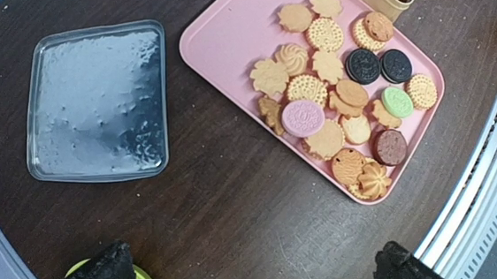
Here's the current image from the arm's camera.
Someone sharing the camera's viewpoint is told to glance toward the green cookie at <396, 100>. With 12 o'clock straight ahead, should they glance nearer 3 o'clock or 9 o'clock? 3 o'clock
If a plan requires the green cookie at <396, 100> to be right of the gripper in the camera view, is that requirement met? yes
After a horizontal flip of the picture, which one should I tell a viewer is the leftmost, the pink cookie at <303, 115> or the dark red cookie at <390, 144>? the dark red cookie
To bring the dark red cookie at <390, 144> horizontally closer to the pink cookie at <303, 115>, is moving it rightward in the image the wrong way? yes
